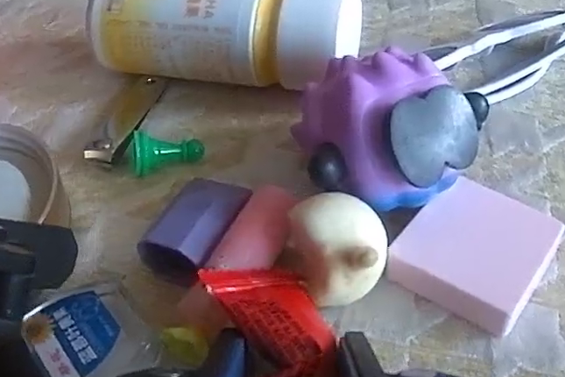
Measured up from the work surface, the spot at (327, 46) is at 31 millimeters.
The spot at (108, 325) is 16 millimeters above the work surface.
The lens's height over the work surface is 157 millimeters.
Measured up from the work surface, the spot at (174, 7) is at 39 millimeters.
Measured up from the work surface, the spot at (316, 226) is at 27 millimeters.
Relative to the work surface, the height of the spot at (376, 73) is 46 millimeters.
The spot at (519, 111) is 0 millimeters above the work surface.
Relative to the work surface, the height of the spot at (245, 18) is 37 millimeters.
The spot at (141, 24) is 33 millimeters above the work surface.
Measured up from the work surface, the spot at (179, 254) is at 15 millimeters.
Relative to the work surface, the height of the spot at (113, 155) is 0 millimeters.
